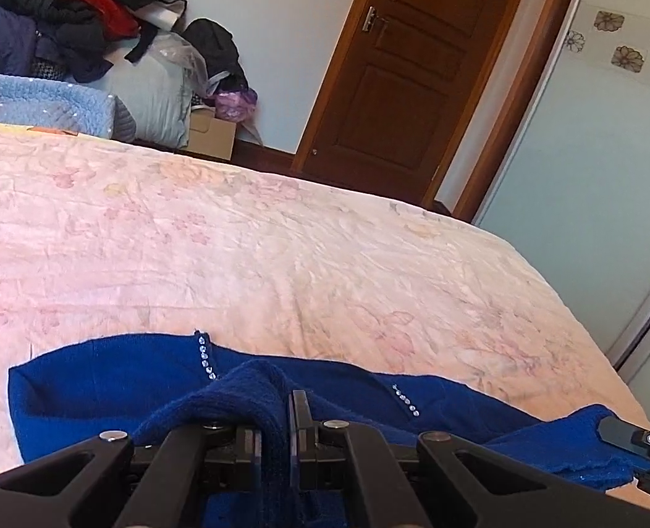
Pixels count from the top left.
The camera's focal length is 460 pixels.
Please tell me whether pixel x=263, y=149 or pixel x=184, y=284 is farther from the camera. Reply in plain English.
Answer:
Pixel x=263, y=149 lies farther out.
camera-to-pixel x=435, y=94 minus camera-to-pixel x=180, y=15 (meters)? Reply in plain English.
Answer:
Approximately 0.66 m.
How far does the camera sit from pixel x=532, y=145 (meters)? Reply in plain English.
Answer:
The depth is 1.36 m.
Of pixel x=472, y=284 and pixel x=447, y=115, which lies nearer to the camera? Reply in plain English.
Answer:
That's pixel x=472, y=284.
